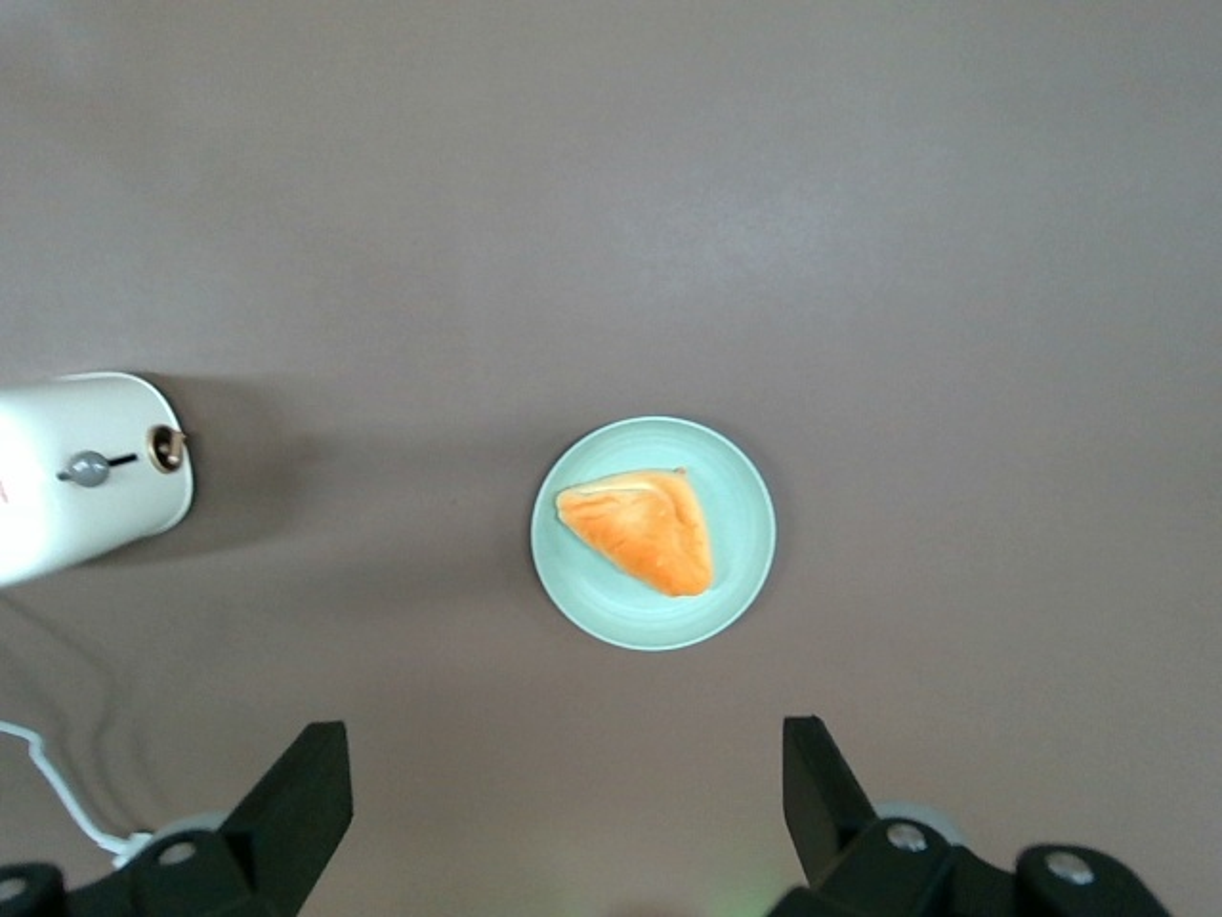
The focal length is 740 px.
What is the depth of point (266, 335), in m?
0.597
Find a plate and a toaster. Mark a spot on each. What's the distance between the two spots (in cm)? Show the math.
Plate: pixel (737, 530), depth ≈ 61.7 cm
Toaster: pixel (86, 474), depth ≈ 47.2 cm
Difference in the image plane ≈ 44.7 cm
Depth difference = 61.7 − 47.2 = 14.5 cm
Distance = √(difference in the image plane² + depth difference²) = √(44.7² + 14.5²) = 47.0 cm
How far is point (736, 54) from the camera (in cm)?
55.8
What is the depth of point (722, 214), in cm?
57.9
